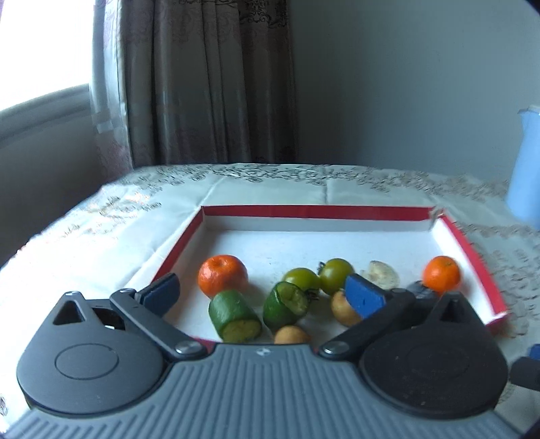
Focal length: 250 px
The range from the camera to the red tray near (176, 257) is 9.5 inches.
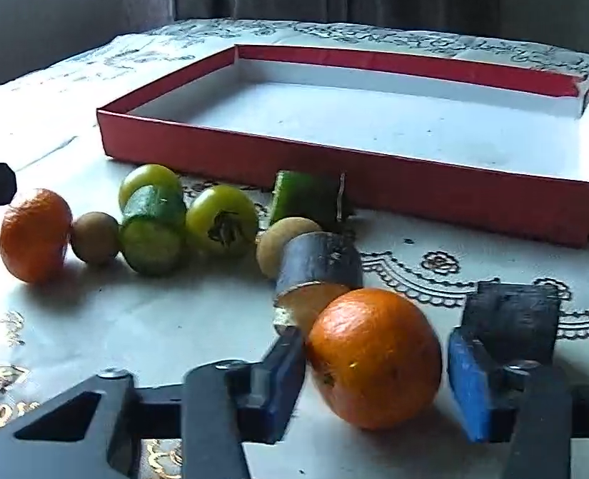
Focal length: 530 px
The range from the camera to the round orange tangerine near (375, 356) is 5.1 inches.
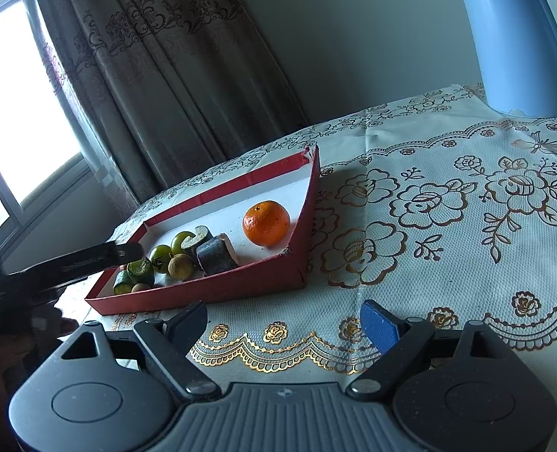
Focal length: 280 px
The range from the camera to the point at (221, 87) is 39.3 inches.
